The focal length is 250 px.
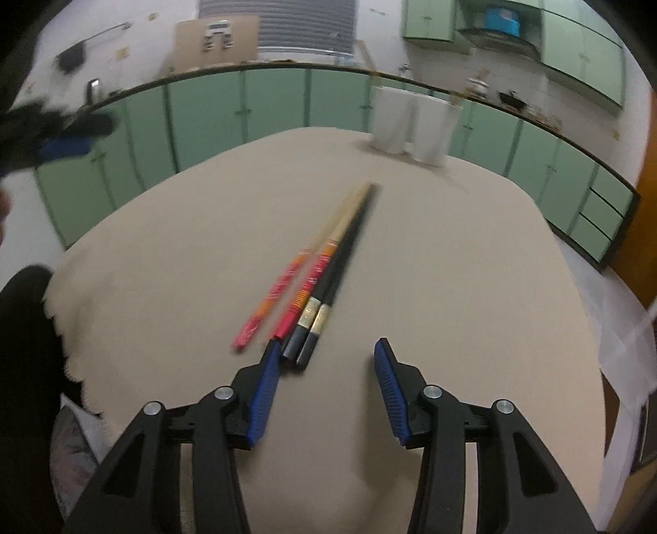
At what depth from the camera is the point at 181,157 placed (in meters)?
1.148

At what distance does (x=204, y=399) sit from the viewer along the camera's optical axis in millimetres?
70

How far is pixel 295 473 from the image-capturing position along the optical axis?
0.272ft

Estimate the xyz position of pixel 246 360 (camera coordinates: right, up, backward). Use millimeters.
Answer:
(-42, -42, -122)

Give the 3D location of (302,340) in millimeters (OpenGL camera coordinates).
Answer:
(-13, -31, -124)

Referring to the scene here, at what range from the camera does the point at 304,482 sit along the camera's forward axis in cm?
8.0

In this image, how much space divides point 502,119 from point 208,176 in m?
2.310

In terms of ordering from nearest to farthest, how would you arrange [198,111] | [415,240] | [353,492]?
[353,492], [415,240], [198,111]

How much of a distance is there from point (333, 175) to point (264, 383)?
0.279 metres

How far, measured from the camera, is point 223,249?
0.609 ft

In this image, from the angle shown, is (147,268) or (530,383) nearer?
(530,383)

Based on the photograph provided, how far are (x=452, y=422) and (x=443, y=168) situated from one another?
1.455 ft

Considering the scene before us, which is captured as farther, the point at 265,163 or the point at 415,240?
the point at 265,163

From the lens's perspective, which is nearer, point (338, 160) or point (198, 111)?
point (338, 160)

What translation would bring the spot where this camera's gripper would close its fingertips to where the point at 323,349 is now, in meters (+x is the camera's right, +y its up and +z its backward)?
(-0.004, 0.000, 0.000)

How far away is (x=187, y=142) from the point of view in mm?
1114

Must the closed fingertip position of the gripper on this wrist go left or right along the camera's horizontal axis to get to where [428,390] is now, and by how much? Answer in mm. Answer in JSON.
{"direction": "right", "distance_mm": 33}

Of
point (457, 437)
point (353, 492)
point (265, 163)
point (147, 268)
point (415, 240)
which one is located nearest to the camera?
point (457, 437)

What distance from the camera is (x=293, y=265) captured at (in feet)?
0.576

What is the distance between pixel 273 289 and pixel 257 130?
1.549 metres

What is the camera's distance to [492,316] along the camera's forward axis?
5.94 inches

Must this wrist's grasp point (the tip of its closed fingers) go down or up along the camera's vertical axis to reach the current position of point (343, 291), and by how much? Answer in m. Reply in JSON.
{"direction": "up", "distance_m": 0.030}

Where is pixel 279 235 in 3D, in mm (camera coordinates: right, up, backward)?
(-40, 37, -202)

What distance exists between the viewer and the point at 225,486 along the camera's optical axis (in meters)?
0.041

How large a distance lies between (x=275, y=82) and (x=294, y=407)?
5.469 ft

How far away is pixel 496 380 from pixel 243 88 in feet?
5.331

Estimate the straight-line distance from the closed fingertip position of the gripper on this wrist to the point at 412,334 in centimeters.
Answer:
4.9
